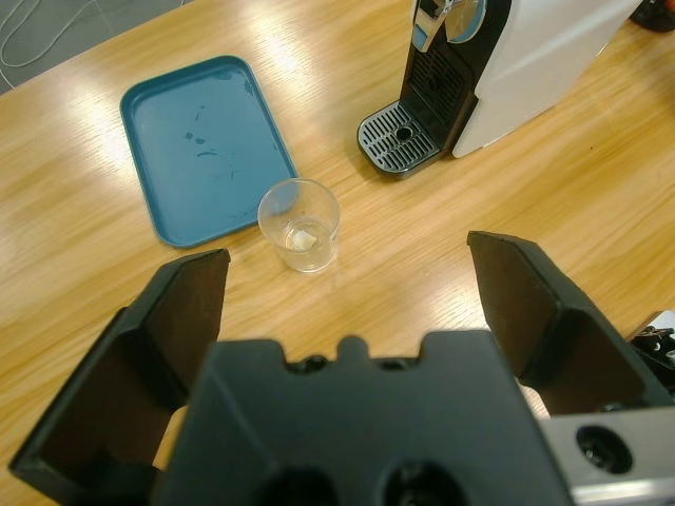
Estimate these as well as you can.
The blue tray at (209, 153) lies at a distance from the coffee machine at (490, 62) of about 31.3 centimeters.
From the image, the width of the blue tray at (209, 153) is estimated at 17.2 centimeters.
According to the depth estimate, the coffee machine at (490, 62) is 24.5 centimeters from the camera.
